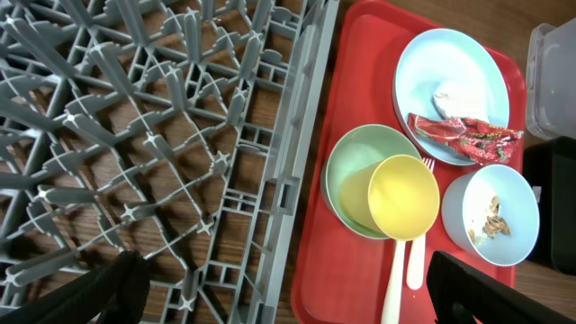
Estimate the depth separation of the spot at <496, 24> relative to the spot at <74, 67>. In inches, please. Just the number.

7.2

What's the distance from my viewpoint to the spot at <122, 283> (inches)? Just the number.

3.2

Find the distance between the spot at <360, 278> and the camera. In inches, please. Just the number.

13.2

